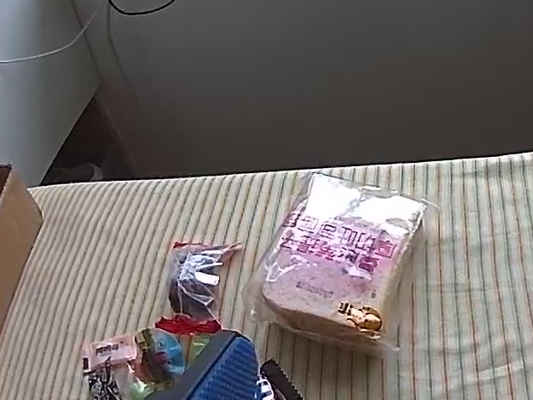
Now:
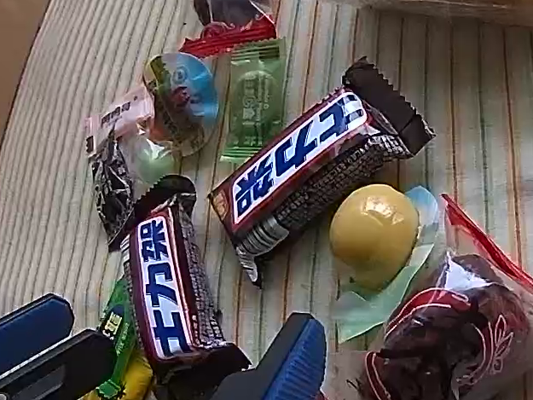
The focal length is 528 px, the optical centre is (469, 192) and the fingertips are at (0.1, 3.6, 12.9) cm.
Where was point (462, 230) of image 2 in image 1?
out of view
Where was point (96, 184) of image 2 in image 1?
[94, 393]
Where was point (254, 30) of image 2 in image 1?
[208, 326]
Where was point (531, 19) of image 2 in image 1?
[366, 350]
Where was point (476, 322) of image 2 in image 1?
out of view
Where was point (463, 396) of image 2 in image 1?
out of view
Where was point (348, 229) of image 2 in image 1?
out of view
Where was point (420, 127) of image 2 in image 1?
out of view
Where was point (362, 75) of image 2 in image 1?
[271, 369]
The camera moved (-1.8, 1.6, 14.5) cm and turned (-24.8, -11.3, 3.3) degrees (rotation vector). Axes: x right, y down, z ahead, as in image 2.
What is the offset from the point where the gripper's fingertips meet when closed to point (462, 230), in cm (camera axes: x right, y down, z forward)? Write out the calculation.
Match in image 1: out of view, so can't triangulate
Depth ≈ 13.3 cm
Right of the camera = (x - centre x) · depth / focal length = (462 - 469) · 13.3 / 528 = -0.2 cm
Down from the camera = (y - centre y) · depth / focal length = (230 - 192) · 13.3 / 528 = 1.0 cm
Offset = (right, down, depth) - fingertips = (-0.2, 1.0, 13.3) - (0.1, 3.6, 12.9) = (-0.3, -2.6, 0.4) cm
If I closed now, would that point be between the fingertips? no
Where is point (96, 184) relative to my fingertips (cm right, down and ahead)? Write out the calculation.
Match in image 1: (94, 393)
Lens distortion: too large to triangulate
Depth ≈ 18.4 cm
Right of the camera ≈ -15.9 cm
Down from the camera ≈ -0.3 cm
Offset = (right, down, depth) - fingertips = (-15.9, -0.3, 18.4) - (0.1, 3.6, 12.9) = (-16.0, -3.9, 5.5) cm
If I closed now, would that point be between the fingertips? no
